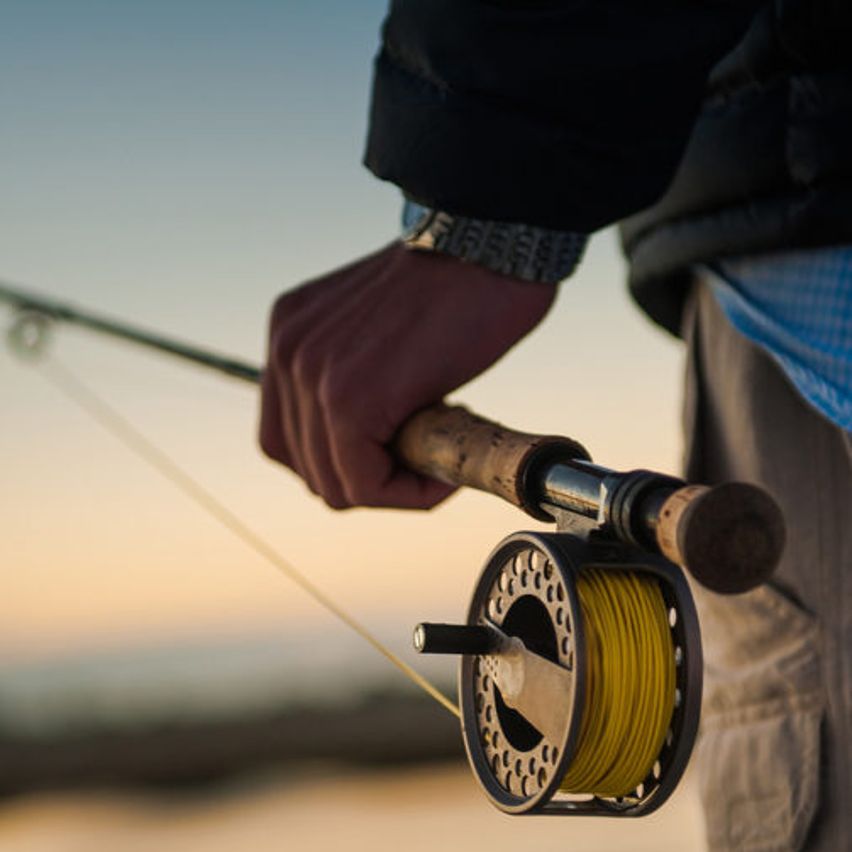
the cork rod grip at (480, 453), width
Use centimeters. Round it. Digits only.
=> 3
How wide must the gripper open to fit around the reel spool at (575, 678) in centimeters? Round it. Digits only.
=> 10
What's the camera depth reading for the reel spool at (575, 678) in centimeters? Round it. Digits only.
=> 64
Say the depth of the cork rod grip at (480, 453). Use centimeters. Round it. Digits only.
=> 71
